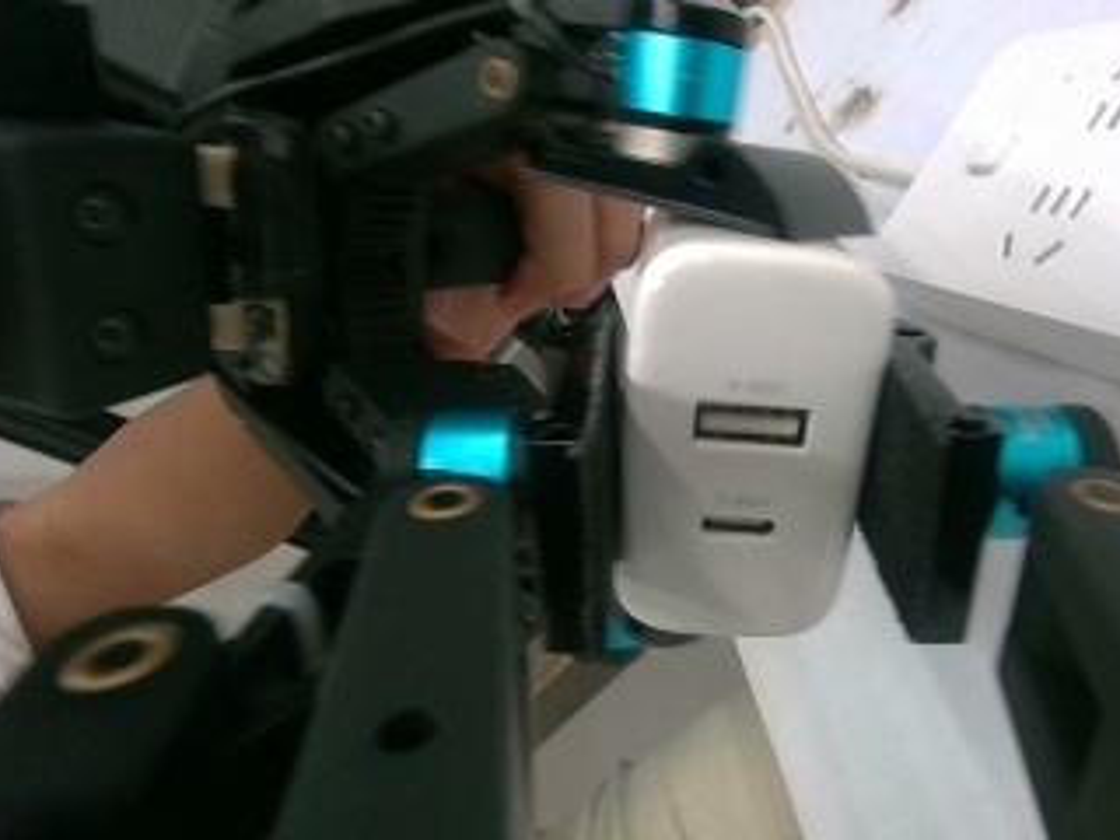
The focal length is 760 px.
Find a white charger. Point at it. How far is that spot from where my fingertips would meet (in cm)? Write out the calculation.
Where the fingertips would meet: pixel (731, 463), depth ≈ 11.2 cm
White charger: pixel (757, 313), depth ≈ 8.8 cm
Ahead = object depth − fingertip depth = 8.8 − 11.2 = -2.4 cm
Right of the fingertips ≈ 0.1 cm
Down from the fingertips ≈ -1.9 cm
Total distance = √(ahead² + right² + down²) = √((-2.4)² + 0.1² + (-1.9)²) = 3.1 cm
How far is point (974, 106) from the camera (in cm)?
23.7
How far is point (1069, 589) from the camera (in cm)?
6.4
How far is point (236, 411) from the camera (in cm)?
15.7
